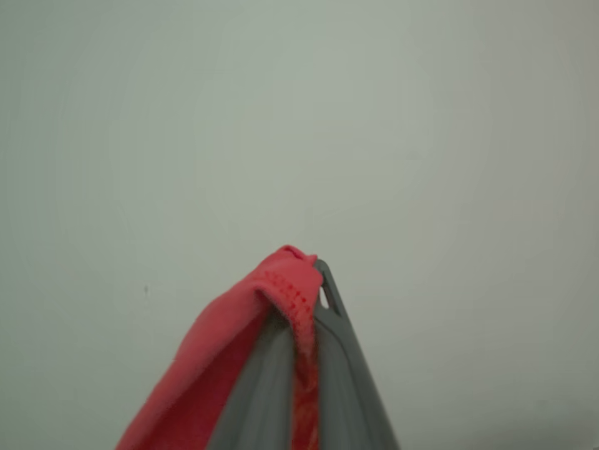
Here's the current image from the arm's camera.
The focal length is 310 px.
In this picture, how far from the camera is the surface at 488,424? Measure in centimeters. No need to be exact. 57 cm.
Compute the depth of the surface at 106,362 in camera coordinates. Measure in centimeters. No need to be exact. 45 cm.
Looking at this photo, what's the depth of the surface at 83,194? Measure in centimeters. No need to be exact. 43 cm.
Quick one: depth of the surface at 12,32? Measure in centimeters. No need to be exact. 40 cm.
